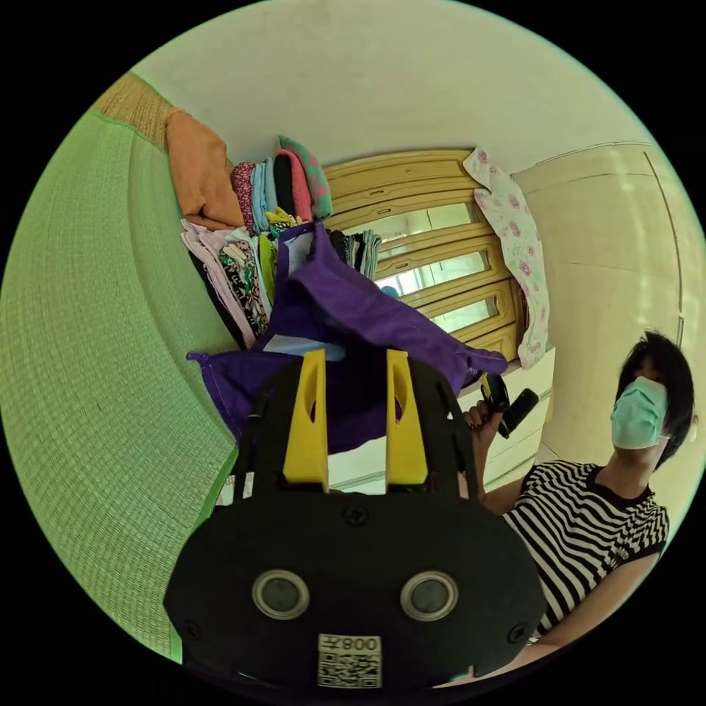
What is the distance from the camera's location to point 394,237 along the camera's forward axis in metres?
1.20

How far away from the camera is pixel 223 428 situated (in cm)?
33.6

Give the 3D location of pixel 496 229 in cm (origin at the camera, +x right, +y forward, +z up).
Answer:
(100.9, 110.3, 93.6)

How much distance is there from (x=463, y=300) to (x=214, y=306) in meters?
1.53

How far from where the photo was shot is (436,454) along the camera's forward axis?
67 mm

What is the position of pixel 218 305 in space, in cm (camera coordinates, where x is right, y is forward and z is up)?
(-34.2, 43.5, 13.4)

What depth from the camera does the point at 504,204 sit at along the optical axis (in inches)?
41.67

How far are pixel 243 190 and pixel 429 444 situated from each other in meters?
1.06

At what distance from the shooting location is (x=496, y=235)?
118.3 cm

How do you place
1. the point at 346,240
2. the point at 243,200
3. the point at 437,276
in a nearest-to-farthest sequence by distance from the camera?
the point at 243,200 < the point at 346,240 < the point at 437,276

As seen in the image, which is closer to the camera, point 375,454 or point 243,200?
point 243,200

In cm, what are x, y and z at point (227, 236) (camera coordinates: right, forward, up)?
(-34.8, 43.7, 33.3)

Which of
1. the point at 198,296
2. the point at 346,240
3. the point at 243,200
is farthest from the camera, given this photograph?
the point at 346,240

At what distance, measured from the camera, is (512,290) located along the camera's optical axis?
4.374ft

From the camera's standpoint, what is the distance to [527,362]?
1474 millimetres

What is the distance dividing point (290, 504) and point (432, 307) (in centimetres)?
151.3

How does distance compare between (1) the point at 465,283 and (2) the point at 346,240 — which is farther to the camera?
(1) the point at 465,283

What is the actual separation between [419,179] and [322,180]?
75.9 cm

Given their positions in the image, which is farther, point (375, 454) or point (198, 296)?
point (375, 454)

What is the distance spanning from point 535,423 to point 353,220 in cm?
288.6

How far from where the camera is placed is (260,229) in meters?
0.70

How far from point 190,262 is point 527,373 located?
2.40 m

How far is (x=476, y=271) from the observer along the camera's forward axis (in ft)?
4.32
